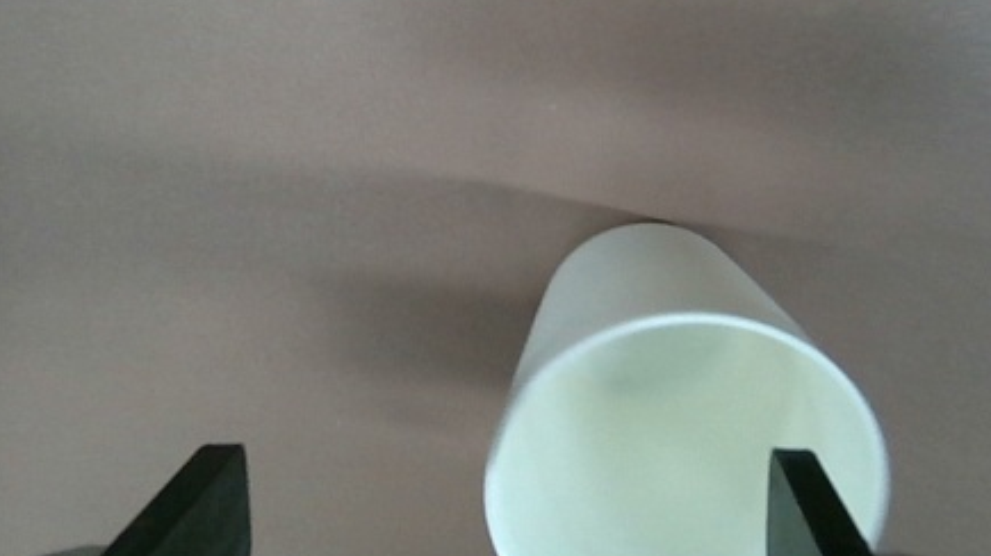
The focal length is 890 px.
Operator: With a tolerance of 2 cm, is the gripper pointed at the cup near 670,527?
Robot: no
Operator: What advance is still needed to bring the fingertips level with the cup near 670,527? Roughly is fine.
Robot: 3 cm
